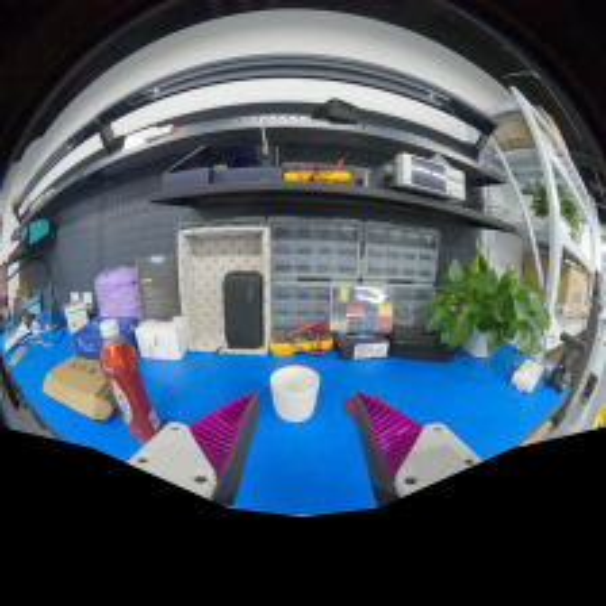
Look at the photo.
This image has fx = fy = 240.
Query: I'd like to know the width of the small white cup at [298, 380].
Result: ~0.077 m
Query: What's the spatial distance between the red-labelled bottle at [117, 361] and the white label at [363, 350]?
Result: ~0.579 m
